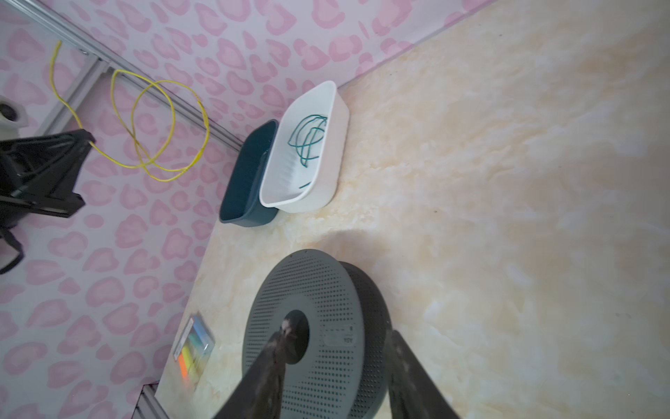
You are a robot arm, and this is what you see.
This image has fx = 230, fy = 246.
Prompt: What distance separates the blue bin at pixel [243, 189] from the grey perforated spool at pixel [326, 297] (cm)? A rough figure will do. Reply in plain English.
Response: The distance from the blue bin at pixel [243, 189] to the grey perforated spool at pixel [326, 297] is 44 centimeters.

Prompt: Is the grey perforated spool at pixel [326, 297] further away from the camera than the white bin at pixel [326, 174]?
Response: no

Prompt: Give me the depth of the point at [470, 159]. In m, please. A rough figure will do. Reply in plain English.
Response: From where the picture was taken, the point at [470, 159] is about 0.29 meters away.

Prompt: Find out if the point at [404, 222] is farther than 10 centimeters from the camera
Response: yes

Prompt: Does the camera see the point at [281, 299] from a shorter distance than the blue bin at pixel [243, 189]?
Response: yes

